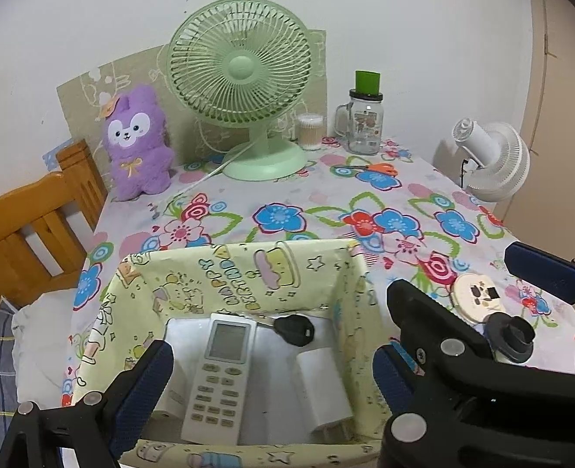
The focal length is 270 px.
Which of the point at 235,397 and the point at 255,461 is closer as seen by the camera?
the point at 255,461

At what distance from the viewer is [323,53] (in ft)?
1.712

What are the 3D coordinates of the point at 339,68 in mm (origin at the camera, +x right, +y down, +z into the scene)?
(131, -408, 556)

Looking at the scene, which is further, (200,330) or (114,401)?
(200,330)

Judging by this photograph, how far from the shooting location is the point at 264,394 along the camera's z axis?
0.629 ft

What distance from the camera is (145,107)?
0.417 m

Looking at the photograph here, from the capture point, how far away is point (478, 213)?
15.72 inches

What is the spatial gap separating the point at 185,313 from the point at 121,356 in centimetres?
8.5

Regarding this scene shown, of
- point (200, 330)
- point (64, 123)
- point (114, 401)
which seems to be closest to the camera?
point (114, 401)

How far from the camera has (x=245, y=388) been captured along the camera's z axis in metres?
0.181

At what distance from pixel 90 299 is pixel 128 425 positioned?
0.305 meters

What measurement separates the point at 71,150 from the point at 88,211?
0.501ft

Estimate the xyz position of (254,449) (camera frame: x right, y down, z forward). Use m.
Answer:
(-0.015, 0.105, 0.099)

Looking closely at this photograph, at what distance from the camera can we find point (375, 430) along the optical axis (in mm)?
117

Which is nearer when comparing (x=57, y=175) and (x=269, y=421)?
(x=269, y=421)

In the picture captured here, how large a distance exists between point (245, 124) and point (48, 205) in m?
0.490

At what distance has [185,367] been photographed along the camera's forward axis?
210 mm

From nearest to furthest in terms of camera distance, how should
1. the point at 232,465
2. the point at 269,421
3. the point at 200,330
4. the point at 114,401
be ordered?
the point at 114,401 → the point at 232,465 → the point at 269,421 → the point at 200,330

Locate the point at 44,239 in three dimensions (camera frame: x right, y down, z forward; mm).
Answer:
(-614, -13, 472)

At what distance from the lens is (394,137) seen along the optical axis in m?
0.726

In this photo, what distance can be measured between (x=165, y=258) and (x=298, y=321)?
12.9 cm

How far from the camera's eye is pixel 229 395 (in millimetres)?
174

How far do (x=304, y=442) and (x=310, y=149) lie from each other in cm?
54.8
